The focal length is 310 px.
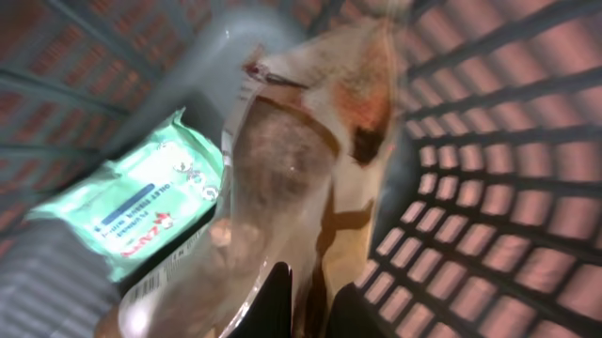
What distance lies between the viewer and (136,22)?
0.513 ft

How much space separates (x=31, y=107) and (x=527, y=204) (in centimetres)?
27.1

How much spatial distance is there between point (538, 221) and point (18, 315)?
14.95 inches

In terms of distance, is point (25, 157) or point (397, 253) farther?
point (397, 253)

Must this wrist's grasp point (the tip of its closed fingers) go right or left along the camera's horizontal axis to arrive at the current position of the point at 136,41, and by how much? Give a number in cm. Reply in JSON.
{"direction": "left", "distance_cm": 9.1}

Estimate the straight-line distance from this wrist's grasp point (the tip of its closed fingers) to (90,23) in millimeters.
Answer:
138

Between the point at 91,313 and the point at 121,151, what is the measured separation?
141 millimetres

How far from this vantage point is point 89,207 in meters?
0.217

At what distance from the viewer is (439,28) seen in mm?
156

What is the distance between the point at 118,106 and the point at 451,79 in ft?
0.692

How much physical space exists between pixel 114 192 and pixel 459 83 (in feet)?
0.795

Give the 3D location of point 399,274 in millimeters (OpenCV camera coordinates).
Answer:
(77, 83, 242)

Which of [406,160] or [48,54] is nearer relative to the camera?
[48,54]

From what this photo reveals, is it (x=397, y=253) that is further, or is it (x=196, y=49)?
(x=397, y=253)

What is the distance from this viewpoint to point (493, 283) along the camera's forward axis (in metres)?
0.181

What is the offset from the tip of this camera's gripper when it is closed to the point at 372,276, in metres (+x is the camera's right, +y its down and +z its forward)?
(0.061, 0.058, 0.167)

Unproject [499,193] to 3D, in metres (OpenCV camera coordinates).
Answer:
(0.135, 0.017, 0.207)

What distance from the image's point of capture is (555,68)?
0.130 metres

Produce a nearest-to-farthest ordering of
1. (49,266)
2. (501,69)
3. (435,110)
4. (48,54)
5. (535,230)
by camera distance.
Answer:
(48,54)
(501,69)
(535,230)
(435,110)
(49,266)

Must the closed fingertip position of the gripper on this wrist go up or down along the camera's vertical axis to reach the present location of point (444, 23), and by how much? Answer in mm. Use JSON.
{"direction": "up", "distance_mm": 107}

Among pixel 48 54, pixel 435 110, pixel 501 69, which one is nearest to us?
pixel 48 54

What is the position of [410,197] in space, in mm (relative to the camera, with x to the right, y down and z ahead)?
(99, 26, 280)

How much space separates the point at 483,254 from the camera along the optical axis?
19.8 cm

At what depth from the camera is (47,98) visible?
0.140m

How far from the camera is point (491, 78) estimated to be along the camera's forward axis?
0.523 ft

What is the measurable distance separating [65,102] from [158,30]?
0.065 meters

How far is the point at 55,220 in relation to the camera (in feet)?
0.737
